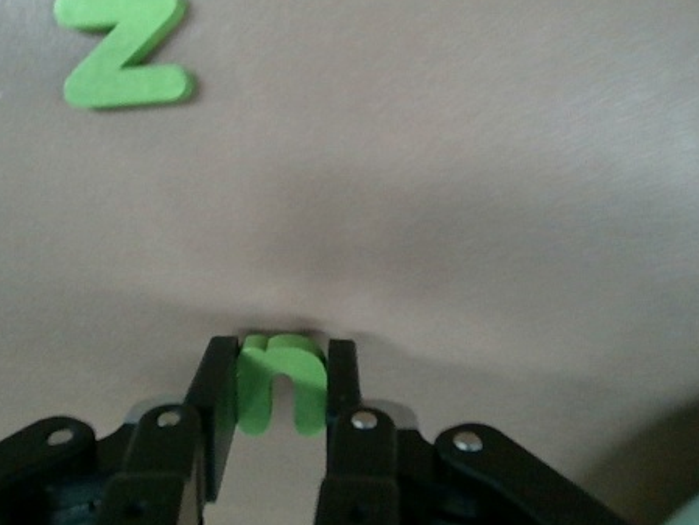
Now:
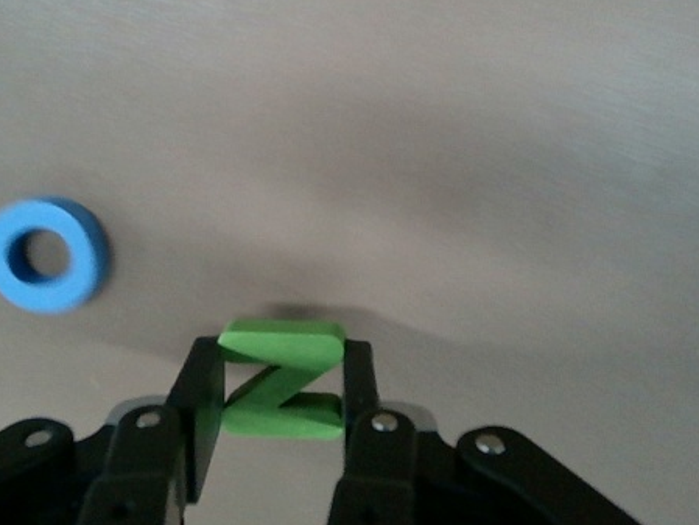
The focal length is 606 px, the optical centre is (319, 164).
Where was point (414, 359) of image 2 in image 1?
[360, 35]
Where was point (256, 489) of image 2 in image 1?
[192, 214]
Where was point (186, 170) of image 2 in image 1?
out of view
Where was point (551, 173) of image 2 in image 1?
out of view
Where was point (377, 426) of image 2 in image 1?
on the gripper
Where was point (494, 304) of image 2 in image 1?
out of view
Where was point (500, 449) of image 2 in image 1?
on the gripper
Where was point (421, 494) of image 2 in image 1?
on the gripper
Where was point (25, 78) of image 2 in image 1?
out of view
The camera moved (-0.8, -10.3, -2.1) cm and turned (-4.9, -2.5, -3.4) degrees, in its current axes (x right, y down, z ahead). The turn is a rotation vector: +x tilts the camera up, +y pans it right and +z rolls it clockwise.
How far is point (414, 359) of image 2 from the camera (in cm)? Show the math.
Match in image 1: (360, 35)
Lens distortion: small
Without the rotation = (360, 35) rotated by (4.9, 2.5, 3.4) degrees = (397, -17)
Parallax in y = -17 - 359 = -376 px
Pixels from centre = -17 - 164 = -181 px
Depth = (focal length * move down - pixels from centre * move ahead) / parallax = (606 * (-10.3) - (-181) * (-2.1)) / (-376) = (-6241.8 - 380.1) / (-376) = -6621.9 / (-376) = 17.6 cm
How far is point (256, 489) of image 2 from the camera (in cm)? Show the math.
Match in image 1: (192, 214)
Lens distortion: small
Without the rotation = (192, 214) rotated by (4.9, 2.5, 3.4) degrees = (219, 155)
Parallax in y = 155 - 489 = -334 px
Pixels from centre = 155 - 164 = -9 px
Depth = (focal length * move down - pixels from centre * move ahead) / parallax = (606 * (-10.3) - (-9) * (-2.1)) / (-334) = (-6241.8 - 18.9) / (-334) = -6260.7 / (-334) = 18.7 cm
